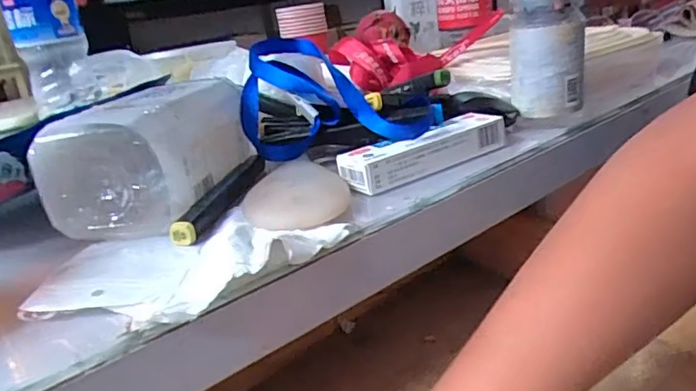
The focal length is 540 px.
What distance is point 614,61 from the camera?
1.718 ft

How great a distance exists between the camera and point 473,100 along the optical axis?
1.425 feet

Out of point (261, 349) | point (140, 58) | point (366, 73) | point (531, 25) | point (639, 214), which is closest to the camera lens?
point (639, 214)

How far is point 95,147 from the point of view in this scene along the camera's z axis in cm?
29.9

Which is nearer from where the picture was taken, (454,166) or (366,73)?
(454,166)

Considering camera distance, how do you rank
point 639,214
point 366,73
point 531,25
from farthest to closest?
point 366,73
point 531,25
point 639,214

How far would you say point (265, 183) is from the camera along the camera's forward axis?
344mm

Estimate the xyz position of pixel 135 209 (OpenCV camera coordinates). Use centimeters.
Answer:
(-12.3, 0.8, 31.3)

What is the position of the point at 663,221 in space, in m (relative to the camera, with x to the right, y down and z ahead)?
(0.144, 0.012, 0.248)

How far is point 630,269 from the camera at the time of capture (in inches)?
9.94

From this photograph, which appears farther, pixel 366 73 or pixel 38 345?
pixel 366 73

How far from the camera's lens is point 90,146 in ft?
0.982

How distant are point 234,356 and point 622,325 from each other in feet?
0.604

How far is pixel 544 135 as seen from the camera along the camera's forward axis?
1.416 ft

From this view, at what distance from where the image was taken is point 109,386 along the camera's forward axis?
0.230m

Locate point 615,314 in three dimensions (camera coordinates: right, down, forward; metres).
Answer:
(0.124, 0.055, 0.252)

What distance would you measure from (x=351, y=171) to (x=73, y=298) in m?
0.175

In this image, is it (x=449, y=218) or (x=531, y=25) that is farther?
(x=531, y=25)

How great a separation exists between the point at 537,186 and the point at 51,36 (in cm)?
42.0

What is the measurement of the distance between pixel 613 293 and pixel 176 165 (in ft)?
0.781

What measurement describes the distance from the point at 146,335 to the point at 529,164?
0.289m

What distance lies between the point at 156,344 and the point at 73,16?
359mm

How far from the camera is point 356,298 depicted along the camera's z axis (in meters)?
0.311
